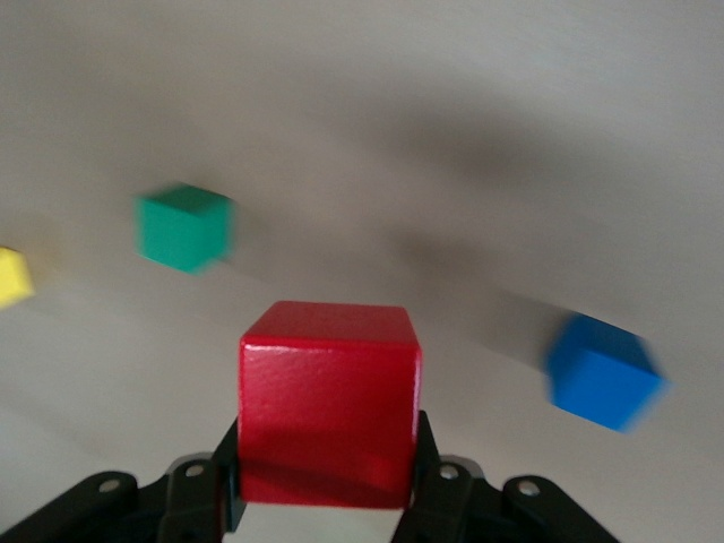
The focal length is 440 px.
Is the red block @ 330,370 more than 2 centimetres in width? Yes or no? Yes
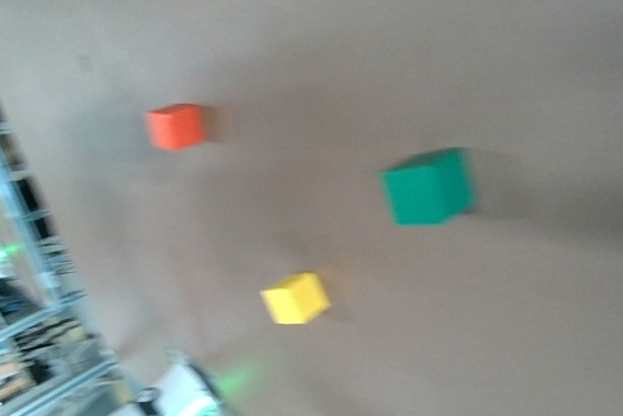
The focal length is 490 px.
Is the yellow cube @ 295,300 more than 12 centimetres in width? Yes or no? No
